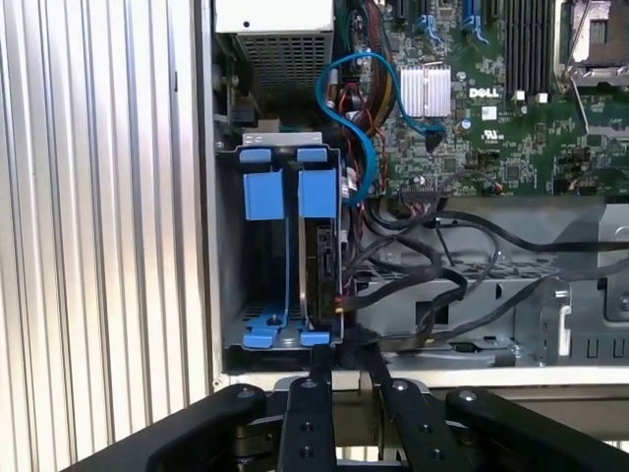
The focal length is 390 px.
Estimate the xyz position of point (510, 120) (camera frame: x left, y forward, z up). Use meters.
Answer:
(-0.178, 0.349, 0.109)

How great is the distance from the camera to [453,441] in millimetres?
83

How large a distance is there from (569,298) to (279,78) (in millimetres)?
230

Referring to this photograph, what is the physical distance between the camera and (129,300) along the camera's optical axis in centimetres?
37.2

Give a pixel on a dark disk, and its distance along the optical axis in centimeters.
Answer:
[321,260], 22.6 centimeters

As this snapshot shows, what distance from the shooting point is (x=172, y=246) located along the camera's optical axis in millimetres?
368

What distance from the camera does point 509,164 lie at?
13.90 inches

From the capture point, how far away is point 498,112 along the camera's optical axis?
1.143 feet

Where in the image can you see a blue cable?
(359, 129)

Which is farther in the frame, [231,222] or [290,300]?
[290,300]

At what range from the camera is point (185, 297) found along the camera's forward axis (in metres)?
0.374

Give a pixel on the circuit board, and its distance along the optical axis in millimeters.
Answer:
(491, 118), 348 millimeters

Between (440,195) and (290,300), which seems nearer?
(290,300)

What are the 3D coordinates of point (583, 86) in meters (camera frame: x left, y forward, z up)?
(-0.240, 0.343, 0.138)

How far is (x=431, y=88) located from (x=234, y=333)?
266mm

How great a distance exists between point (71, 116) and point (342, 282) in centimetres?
30.4

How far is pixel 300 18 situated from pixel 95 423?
402 millimetres

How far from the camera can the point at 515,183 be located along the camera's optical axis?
1.164 ft

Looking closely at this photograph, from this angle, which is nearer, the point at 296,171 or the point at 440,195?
the point at 296,171

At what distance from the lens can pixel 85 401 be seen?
37.7 cm
